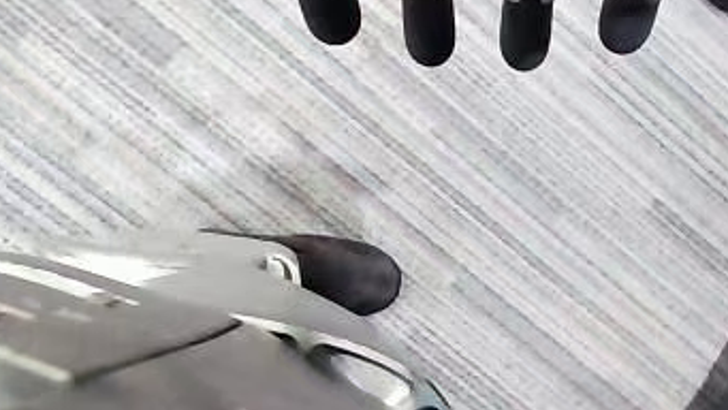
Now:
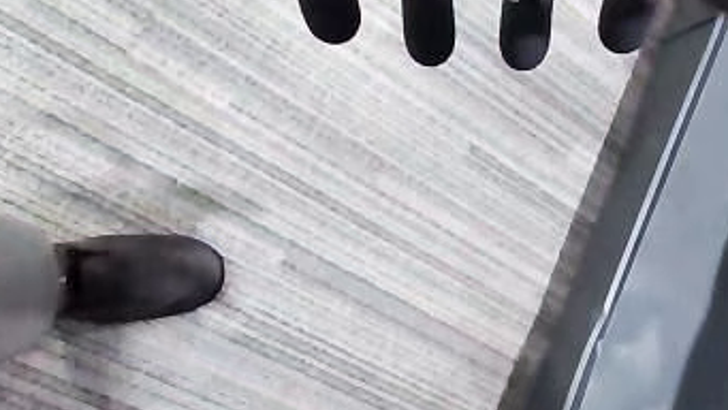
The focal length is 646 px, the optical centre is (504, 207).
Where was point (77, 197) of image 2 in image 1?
[293, 196]
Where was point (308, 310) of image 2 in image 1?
[469, 336]
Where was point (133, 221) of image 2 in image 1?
[334, 224]
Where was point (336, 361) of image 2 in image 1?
[487, 392]
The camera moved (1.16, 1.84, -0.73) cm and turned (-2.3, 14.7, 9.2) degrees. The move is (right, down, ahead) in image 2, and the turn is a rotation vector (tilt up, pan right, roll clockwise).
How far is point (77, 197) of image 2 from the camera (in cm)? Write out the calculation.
Same point in image 1: (293, 196)
Lens distortion: small
Without the rotation = (293, 196) rotated by (2.3, -14.7, -9.2) degrees = (87, 220)
Shift in y = 220 - 197 = 23 px
Pixels from centre = 220 - 207 = 13 px
Depth = (focal length · move down - pixels from centre · move ahead) / shift = (646 · 1.84 - 13 · (-0.73)) / 23 = (1188.64 - (-9.49)) / 23 = 1198.13 / 23 = 52.1 cm
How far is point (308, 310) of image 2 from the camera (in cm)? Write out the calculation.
Same point in image 1: (469, 336)
Lens distortion: small
Without the rotation = (469, 336) rotated by (2.3, -14.7, -9.2) degrees = (319, 332)
Shift in y = 332 - 310 = 22 px
Pixels from centre = 332 - 207 = 125 px
Depth = (focal length · move down - pixels from centre · move ahead) / shift = (646 · 1.84 - 125 · (-0.73)) / 22 = (1188.64 - (-91.25)) / 22 = 1279.89 / 22 = 58.2 cm
